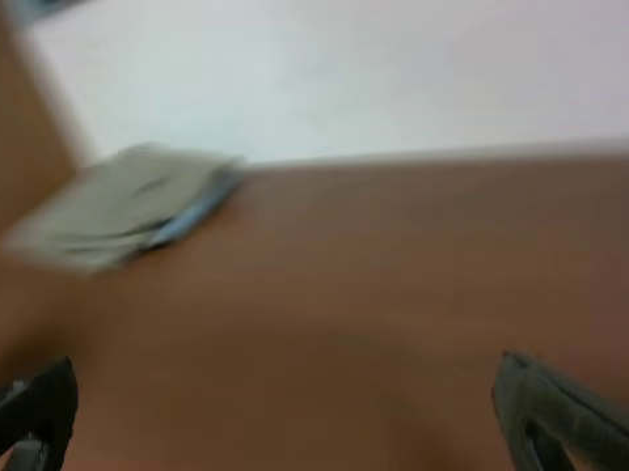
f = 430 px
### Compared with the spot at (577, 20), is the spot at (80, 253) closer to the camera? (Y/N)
N.

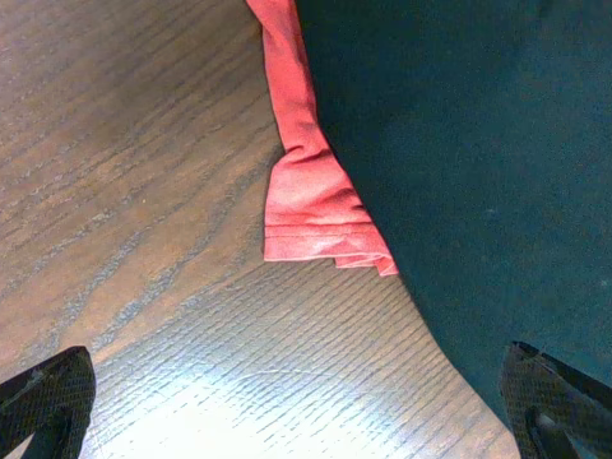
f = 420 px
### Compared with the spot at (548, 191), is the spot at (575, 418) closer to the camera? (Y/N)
Y.

